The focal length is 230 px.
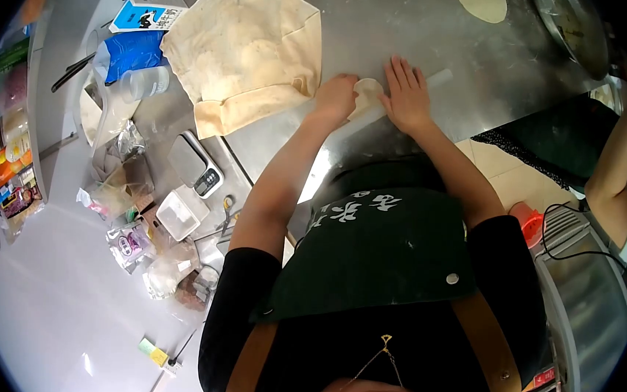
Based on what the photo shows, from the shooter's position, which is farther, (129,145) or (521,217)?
(521,217)

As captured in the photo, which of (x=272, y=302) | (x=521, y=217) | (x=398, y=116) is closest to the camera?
(x=272, y=302)

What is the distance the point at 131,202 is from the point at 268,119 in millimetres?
610

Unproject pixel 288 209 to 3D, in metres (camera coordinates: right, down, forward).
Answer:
(-0.038, 0.021, 0.346)

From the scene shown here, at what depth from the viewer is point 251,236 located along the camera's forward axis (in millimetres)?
314

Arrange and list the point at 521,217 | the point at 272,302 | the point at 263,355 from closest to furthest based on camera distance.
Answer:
the point at 263,355, the point at 272,302, the point at 521,217

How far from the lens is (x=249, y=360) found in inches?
6.78

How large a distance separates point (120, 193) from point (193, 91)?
1.480ft

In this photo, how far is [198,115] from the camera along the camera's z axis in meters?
0.53

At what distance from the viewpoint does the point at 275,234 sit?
0.33 metres

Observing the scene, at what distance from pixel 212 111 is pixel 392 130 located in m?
0.45

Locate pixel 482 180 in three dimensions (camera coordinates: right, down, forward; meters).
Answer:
(0.283, -0.027, 0.300)

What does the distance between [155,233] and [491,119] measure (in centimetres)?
115.1

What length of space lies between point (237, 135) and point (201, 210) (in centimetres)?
29.3

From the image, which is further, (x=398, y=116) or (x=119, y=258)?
(x=119, y=258)

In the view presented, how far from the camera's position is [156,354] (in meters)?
0.66

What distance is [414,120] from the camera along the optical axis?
1.214 feet

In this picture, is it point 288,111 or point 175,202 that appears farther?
point 175,202

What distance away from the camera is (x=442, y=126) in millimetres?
436

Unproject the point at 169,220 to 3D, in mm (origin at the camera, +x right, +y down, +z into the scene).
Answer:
(-565, 93, 756)

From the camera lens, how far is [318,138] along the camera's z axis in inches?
14.36

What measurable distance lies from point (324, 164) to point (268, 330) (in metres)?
0.42

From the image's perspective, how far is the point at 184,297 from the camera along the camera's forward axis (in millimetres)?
841
